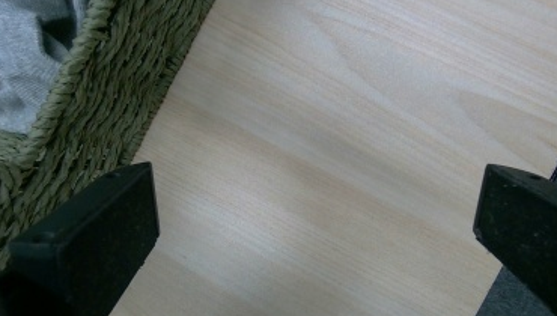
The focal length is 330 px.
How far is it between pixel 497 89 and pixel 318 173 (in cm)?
9.9

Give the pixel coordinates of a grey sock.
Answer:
(14, 48)

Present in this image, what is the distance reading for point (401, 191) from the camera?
0.545ft

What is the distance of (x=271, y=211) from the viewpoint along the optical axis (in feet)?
0.573

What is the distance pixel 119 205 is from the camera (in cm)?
7.3

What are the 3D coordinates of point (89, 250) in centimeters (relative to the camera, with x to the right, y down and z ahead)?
(-3.6, 1.7, 6.3)

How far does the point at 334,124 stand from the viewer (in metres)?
0.170

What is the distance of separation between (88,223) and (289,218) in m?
0.120

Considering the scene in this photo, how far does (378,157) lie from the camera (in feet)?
0.549

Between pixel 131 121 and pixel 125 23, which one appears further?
pixel 131 121

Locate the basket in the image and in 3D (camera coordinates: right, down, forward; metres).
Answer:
(97, 124), at (-0.075, -0.014, 0.136)

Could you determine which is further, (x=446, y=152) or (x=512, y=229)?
(x=446, y=152)

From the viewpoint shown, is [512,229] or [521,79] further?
[521,79]

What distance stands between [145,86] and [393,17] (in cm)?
12.8

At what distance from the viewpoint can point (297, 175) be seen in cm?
17.3

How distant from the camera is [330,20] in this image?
16.9cm

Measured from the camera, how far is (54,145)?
120 millimetres

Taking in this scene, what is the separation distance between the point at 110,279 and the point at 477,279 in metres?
0.168

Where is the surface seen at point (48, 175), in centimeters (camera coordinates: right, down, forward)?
(-8.7, 0.6, 12.5)
